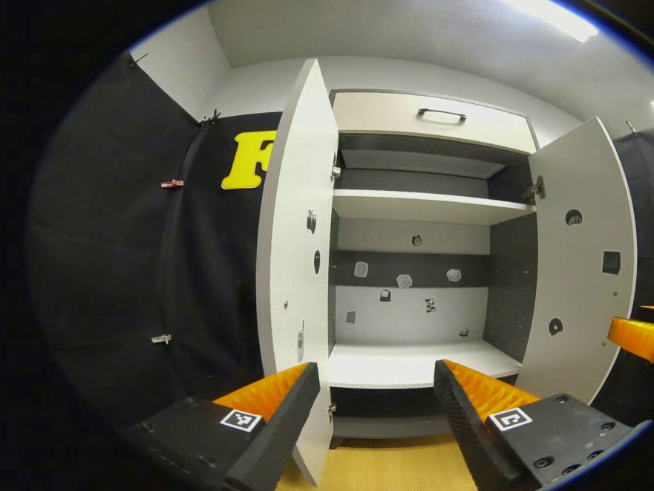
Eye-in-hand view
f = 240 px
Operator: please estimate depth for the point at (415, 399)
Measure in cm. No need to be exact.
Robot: Roughly 52 centimeters.
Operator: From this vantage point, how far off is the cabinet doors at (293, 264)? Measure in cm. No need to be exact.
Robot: I'd say 26 centimeters.
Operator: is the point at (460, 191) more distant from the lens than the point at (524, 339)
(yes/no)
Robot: Yes.
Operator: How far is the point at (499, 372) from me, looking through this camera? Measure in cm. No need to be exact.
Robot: 37 centimeters from the camera.
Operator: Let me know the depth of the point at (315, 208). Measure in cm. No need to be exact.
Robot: Maybe 34 centimeters.
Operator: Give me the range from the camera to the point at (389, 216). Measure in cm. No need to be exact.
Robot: That's 68 centimeters.
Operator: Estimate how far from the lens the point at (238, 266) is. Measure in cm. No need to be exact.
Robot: Somewhere near 88 centimeters.
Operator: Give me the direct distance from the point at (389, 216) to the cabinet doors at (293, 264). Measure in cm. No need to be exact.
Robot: Roughly 49 centimeters.
